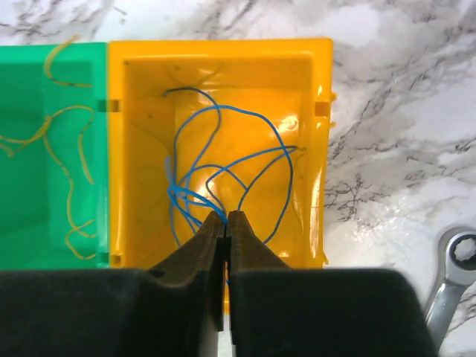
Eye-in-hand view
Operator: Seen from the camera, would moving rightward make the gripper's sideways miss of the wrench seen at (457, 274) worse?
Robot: No.
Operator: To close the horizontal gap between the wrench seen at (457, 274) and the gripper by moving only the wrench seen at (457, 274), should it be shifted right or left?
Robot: Left.
